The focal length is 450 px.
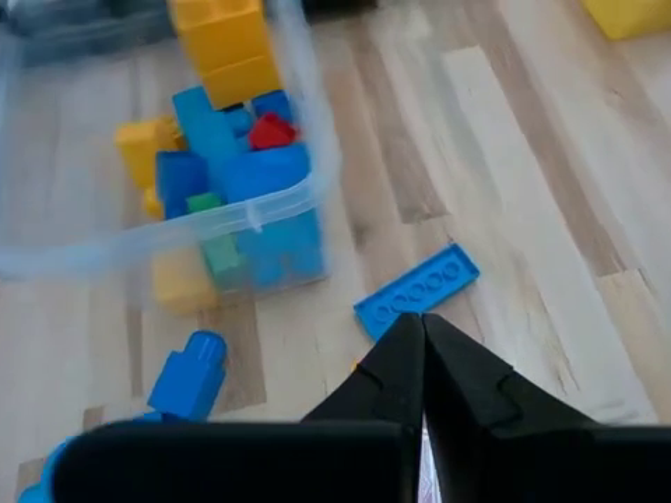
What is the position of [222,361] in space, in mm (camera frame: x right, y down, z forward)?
(-82, 81, 342)

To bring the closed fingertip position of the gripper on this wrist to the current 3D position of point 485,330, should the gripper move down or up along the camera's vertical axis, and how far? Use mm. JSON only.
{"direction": "down", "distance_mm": 41}

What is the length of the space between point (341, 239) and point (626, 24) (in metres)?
0.352

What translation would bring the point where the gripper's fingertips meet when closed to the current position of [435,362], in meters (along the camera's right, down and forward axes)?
(-0.003, 0.002, -0.025)

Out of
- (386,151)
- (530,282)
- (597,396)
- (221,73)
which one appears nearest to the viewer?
(597,396)

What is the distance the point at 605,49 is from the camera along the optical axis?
43.5 centimetres

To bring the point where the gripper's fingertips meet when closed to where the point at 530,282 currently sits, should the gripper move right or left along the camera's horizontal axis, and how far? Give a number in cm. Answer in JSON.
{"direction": "right", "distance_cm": 13.2}

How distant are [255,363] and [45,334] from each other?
173 mm

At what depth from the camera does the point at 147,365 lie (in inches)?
14.05

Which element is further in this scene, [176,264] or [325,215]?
[325,215]

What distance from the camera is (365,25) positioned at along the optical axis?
0.489 meters

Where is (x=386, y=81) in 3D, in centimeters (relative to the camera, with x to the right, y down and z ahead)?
(5.2, -17.0, 45.1)

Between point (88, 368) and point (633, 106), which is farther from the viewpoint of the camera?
point (633, 106)

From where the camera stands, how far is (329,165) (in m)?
0.234

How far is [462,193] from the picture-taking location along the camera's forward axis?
386mm

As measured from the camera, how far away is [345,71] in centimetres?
46.3

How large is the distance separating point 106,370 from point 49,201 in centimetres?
17.8

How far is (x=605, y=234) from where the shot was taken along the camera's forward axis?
35.2 cm

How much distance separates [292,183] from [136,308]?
163mm

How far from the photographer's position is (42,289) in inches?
15.63

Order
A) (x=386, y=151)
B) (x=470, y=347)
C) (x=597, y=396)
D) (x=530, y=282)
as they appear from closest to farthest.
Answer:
(x=470, y=347)
(x=597, y=396)
(x=530, y=282)
(x=386, y=151)

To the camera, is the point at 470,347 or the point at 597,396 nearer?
the point at 470,347

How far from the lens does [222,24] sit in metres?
0.349

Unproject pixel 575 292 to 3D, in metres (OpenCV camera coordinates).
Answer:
(0.186, 0.032, 0.335)

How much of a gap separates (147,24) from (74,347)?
13.80 inches

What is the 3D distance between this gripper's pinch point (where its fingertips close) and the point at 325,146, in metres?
0.153

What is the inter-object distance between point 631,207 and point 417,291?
0.198 meters
